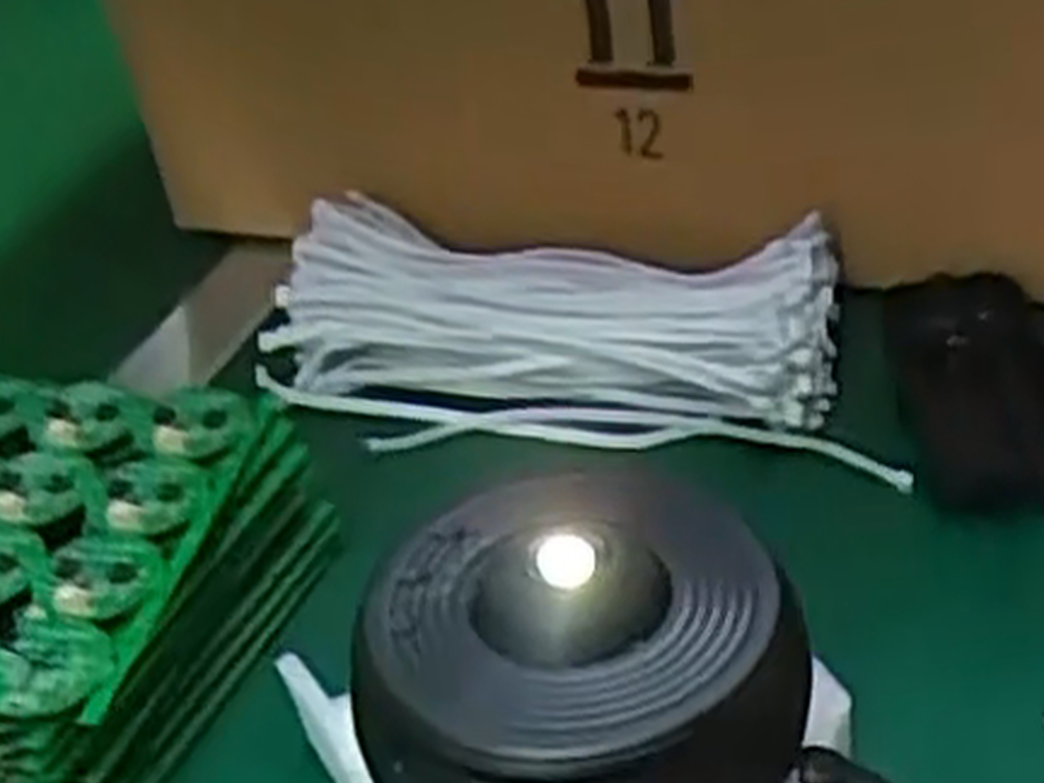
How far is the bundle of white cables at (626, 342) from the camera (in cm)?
59.5
